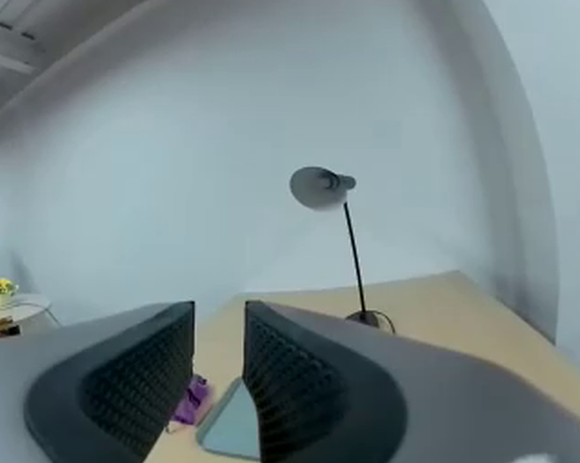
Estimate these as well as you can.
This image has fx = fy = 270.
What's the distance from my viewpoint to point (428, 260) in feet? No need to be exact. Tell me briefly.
Looks like 3 feet.
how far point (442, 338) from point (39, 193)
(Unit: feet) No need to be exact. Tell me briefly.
Straight line: 8 feet.
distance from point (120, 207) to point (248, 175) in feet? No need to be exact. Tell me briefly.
About 3 feet apart.
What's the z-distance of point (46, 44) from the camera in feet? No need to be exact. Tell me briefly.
About 4 feet from the camera.
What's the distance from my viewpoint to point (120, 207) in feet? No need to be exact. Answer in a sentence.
That's 4 feet.
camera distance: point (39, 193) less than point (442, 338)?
No
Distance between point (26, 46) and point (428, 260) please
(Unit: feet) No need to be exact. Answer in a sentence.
My estimate is 10 feet.
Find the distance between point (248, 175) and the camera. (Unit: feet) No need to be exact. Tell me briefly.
Roughly 4 feet.
